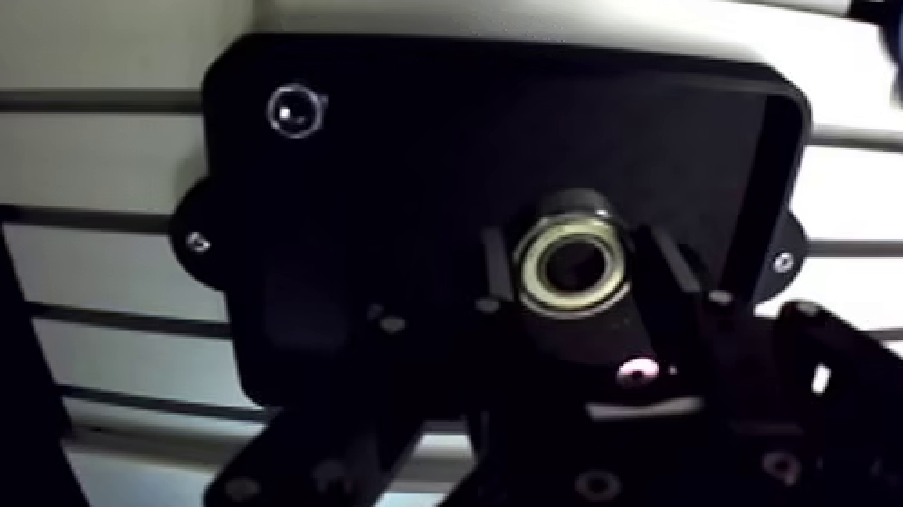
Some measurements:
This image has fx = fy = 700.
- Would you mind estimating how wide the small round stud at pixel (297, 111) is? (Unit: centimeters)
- 1.8 cm
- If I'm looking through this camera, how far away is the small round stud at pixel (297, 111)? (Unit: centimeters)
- 21.3 cm
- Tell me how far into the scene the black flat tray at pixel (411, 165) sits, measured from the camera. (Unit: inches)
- 8.9 in
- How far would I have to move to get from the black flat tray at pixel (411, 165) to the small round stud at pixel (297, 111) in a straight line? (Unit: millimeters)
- 41 mm
